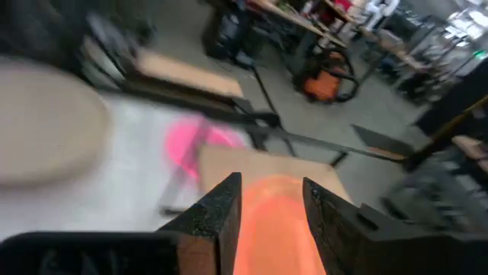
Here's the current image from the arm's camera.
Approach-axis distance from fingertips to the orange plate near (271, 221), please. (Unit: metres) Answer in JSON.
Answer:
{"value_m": 0.085}
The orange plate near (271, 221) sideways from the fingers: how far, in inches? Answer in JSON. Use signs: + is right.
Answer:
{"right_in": 0.5}
